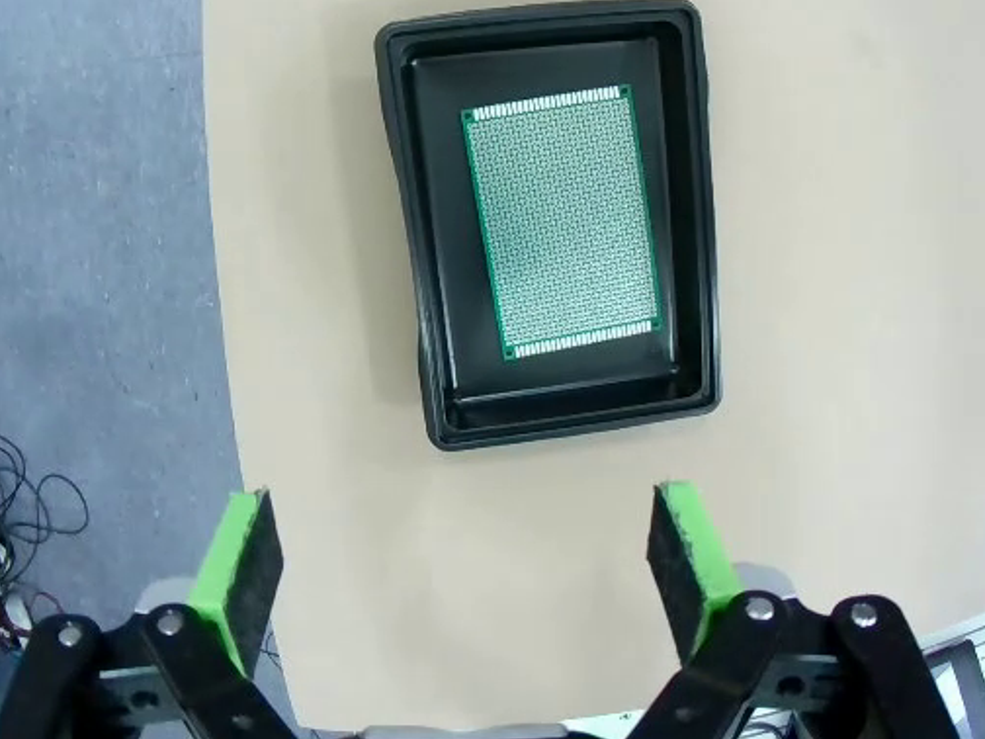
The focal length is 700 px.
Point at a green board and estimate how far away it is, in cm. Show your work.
Position in the image: (556, 159)
Endpoints: (545, 97), (586, 342)
Apparent span = sqrt((586 - 545)^2 + (342 - 97)^2) = 248 px
Actual span ≈ 11.8 cm
Depth = focal length * actual span / apparent span = 700 * 11.8 / 248 = 33.3 cm
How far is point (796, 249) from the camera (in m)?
0.336
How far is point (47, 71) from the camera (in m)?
1.105
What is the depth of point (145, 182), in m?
1.160
